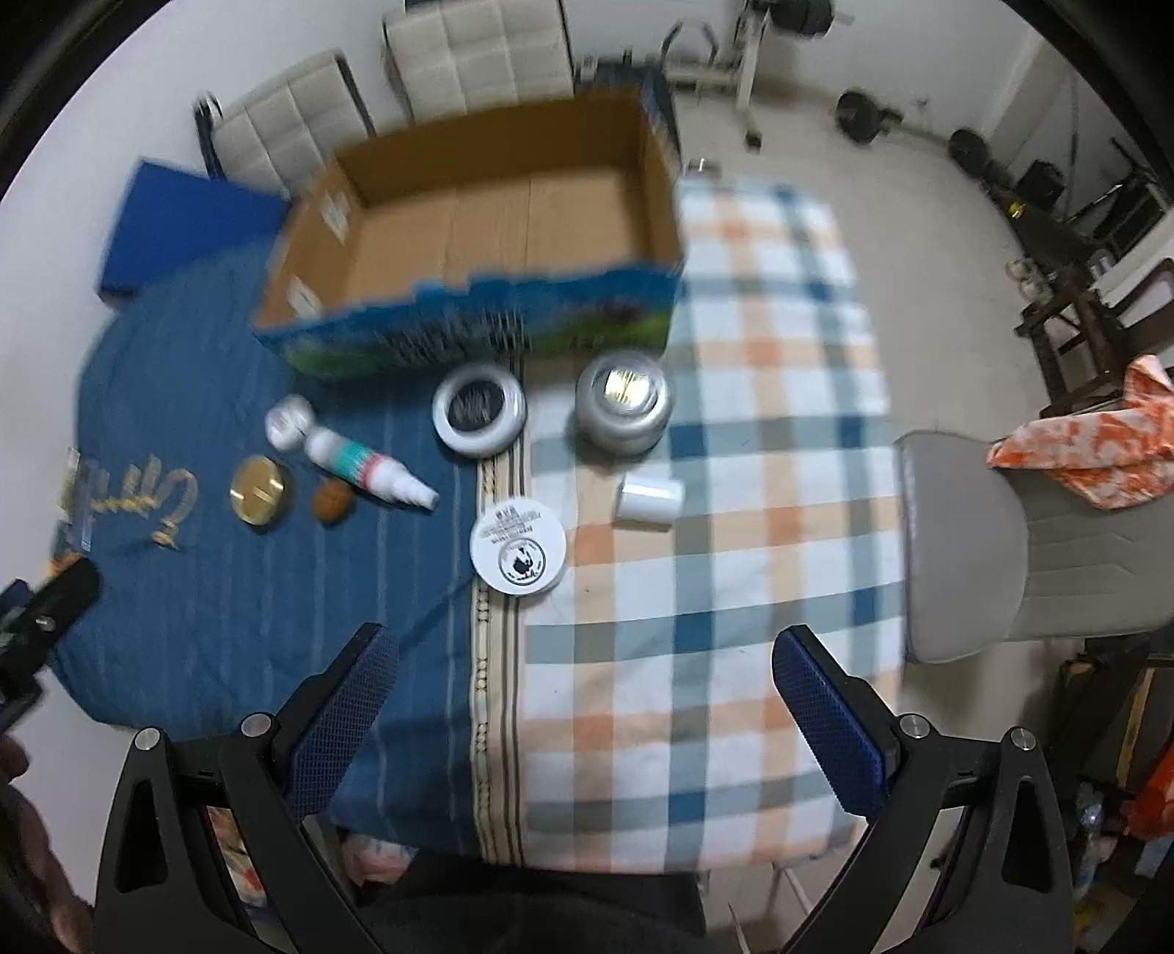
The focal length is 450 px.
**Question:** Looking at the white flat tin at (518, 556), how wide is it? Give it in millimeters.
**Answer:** I'd estimate 66 mm.

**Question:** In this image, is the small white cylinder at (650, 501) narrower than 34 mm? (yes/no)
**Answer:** No.

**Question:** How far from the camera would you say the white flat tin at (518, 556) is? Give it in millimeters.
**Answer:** That's 296 mm.

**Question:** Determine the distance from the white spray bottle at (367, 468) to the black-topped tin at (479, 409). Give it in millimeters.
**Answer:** Looks like 101 mm.

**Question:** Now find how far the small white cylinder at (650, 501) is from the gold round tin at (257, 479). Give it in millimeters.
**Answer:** It comes to 348 mm.

